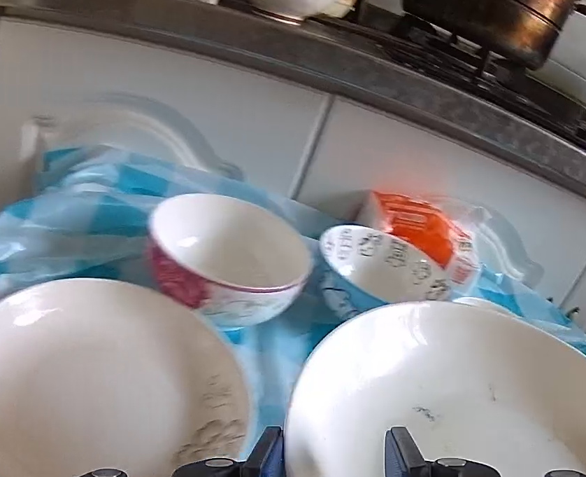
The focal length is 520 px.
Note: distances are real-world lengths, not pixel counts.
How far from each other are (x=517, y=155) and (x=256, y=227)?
30.1cm

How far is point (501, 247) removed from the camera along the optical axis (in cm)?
60.8

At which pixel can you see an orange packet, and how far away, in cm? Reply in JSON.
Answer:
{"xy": [417, 220], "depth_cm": 51.4}

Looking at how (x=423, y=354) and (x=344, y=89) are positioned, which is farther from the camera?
(x=344, y=89)

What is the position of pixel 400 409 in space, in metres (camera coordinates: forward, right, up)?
(0.179, 0.039, -0.062)

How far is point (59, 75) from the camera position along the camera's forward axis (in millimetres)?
513

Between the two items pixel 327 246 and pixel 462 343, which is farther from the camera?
pixel 327 246

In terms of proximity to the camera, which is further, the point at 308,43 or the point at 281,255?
the point at 308,43

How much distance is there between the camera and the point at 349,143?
1.813ft

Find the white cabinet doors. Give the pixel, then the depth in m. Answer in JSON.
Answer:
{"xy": [445, 164], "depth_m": 0.561}

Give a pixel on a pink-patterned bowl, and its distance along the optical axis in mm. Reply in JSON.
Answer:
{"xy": [228, 259], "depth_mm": 415}

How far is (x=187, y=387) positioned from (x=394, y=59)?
15.26 inches

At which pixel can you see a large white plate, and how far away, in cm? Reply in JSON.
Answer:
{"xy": [501, 417], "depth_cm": 18.9}

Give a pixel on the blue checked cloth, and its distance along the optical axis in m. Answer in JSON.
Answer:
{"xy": [25, 220], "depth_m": 0.386}

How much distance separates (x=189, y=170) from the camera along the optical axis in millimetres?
557

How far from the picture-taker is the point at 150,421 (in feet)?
0.927

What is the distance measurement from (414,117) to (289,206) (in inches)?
6.46

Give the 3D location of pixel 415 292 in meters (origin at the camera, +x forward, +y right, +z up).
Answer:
(0.458, 0.110, -0.048)

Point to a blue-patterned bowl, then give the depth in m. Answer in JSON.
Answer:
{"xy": [382, 273], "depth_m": 0.475}

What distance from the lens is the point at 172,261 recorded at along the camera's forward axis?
1.092 feet

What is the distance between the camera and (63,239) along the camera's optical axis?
393 millimetres

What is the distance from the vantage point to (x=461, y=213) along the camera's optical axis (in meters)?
0.531

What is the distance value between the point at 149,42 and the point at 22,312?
32.5 cm
